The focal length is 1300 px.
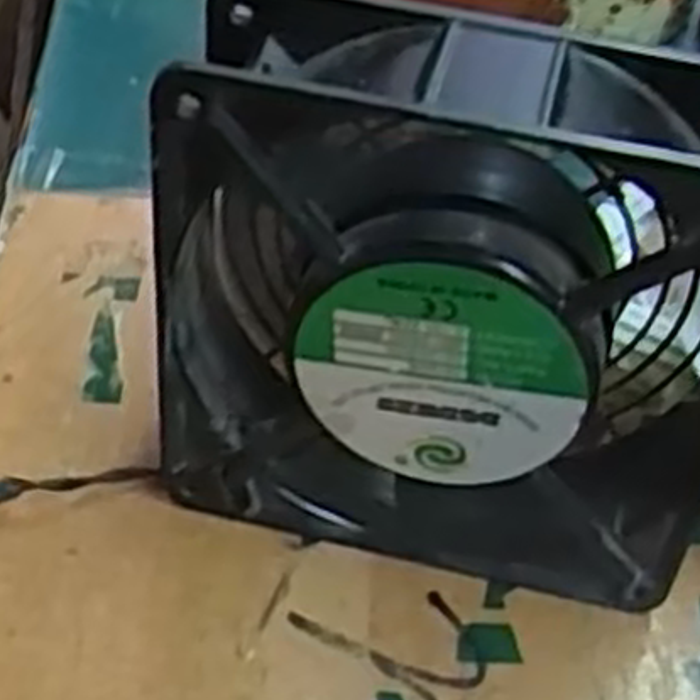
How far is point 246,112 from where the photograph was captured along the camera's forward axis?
23.6cm

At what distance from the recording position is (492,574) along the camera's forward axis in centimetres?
30.4

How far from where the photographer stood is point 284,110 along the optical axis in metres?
0.233

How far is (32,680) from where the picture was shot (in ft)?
0.900

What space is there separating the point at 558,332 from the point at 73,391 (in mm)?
143

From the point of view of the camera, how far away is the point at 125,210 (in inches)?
15.35

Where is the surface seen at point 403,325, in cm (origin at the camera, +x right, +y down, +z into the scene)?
(1.0, -0.5, 25.8)

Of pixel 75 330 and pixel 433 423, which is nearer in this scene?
pixel 433 423

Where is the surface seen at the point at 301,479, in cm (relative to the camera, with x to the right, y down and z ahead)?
(-1.1, 3.1, 30.7)

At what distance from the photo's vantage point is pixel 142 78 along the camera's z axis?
17.44 inches

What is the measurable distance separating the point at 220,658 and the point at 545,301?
106 mm

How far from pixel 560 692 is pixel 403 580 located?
0.144 feet

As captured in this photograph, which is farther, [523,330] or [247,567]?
[247,567]

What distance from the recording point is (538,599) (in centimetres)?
30.1

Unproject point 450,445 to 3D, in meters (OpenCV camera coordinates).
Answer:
(0.021, 0.020, 0.276)

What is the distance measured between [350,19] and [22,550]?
0.143 meters

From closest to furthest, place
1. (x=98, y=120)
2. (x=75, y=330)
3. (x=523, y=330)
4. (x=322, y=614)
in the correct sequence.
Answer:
(x=523, y=330)
(x=322, y=614)
(x=75, y=330)
(x=98, y=120)

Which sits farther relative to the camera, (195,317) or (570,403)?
(195,317)

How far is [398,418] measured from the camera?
0.903 ft

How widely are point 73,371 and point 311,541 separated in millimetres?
83

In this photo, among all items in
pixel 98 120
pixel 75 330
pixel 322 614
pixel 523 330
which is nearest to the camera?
pixel 523 330

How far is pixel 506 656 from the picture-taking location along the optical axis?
0.950ft

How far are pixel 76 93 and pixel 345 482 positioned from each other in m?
0.201
